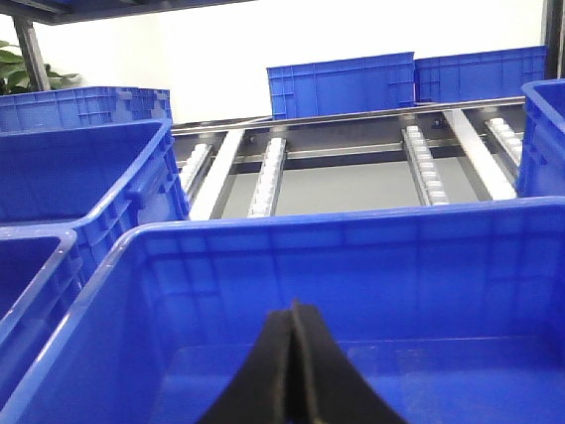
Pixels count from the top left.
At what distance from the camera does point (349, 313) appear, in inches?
Approximately 20 inches.
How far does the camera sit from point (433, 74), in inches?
Approximately 69 inches.
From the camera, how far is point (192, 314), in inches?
Around 21 inches.
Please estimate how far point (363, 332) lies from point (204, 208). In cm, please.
About 39 centimetres apart.
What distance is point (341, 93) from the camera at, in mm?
1470 millimetres.
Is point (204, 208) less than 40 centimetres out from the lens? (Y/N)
N
